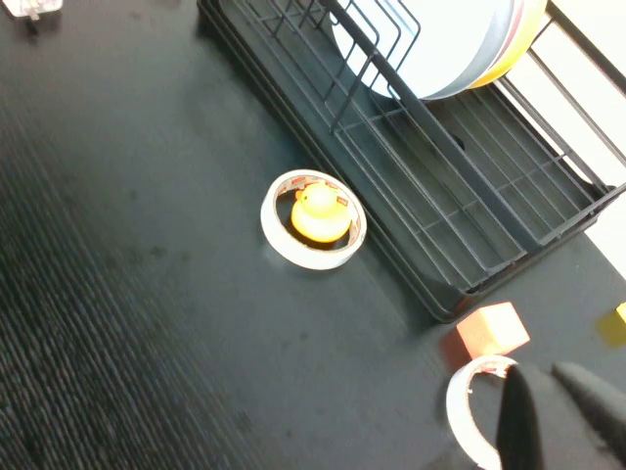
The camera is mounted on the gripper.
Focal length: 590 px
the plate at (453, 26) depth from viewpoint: 23 in
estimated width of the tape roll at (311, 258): 4 in
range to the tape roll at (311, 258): 19 in
